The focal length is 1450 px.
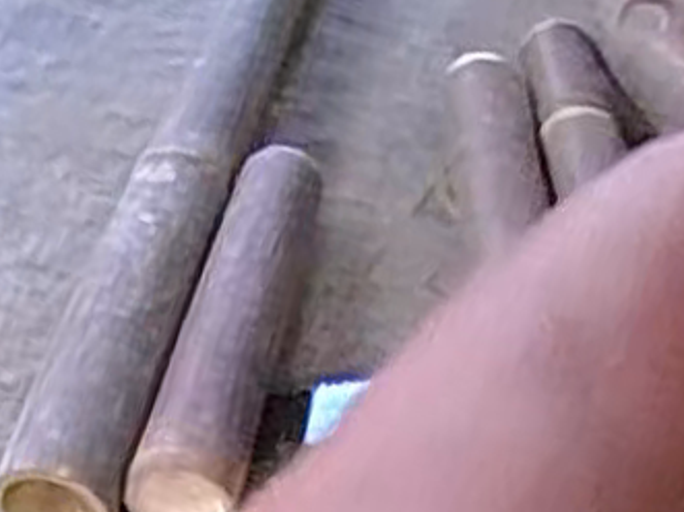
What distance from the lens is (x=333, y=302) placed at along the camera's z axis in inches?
40.30

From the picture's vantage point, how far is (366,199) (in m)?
1.13

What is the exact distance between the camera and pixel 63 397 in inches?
33.49

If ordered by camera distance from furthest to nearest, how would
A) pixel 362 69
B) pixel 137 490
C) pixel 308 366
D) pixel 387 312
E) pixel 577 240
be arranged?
pixel 362 69, pixel 387 312, pixel 308 366, pixel 137 490, pixel 577 240

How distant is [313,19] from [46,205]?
1.107ft

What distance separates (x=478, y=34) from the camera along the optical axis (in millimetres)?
1316

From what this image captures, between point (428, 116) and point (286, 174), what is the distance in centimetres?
20.3

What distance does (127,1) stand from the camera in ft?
4.43

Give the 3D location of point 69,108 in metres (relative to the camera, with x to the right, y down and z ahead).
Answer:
(-0.231, -0.126, 1.221)

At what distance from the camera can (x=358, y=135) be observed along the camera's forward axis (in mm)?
1207

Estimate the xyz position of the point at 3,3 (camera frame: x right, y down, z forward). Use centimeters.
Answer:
(-31.2, -23.5, 132.1)

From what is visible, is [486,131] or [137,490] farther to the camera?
[486,131]

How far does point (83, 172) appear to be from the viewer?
3.766ft

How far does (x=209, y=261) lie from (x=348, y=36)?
41.0cm

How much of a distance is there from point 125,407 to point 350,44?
528 mm

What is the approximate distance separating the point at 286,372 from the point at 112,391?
0.12 m

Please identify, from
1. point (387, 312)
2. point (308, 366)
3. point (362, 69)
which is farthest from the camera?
point (362, 69)

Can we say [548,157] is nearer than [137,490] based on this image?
No

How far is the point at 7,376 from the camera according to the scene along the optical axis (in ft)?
3.16

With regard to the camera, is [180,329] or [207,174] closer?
[180,329]

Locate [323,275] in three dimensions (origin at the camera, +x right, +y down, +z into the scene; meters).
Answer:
(-0.014, 0.014, 1.036)

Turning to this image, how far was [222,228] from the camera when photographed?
0.99m

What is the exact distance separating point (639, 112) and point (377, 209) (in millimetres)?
206
